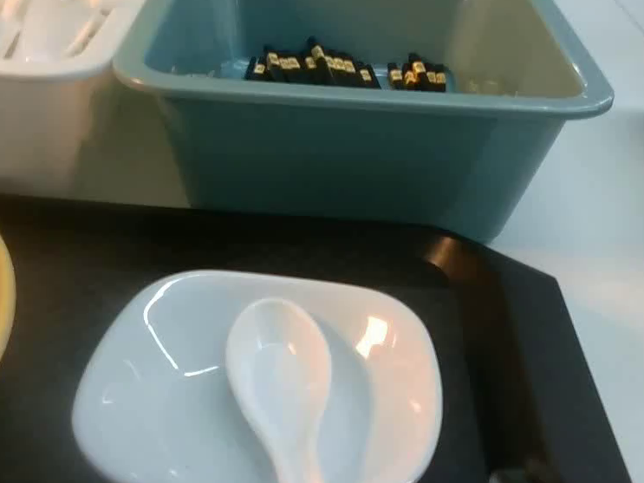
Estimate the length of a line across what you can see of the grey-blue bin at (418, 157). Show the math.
Physical size ≈ 20.5 cm
Edges: (163, 117), (587, 117)
Apparent size = 587 − 163 = 424 px
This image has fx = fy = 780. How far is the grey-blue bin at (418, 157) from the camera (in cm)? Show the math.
Distance = focal length × physical size ÷ apparent size = 780 × 20.5 ÷ 424 = 37.7 cm
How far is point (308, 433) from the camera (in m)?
0.279
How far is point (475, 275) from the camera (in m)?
0.384
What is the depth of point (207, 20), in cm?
56.3
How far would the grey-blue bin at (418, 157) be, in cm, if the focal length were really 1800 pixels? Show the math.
Distance = focal length × physical size ÷ apparent size = 1800 × 20.5 ÷ 424 = 87.0 cm
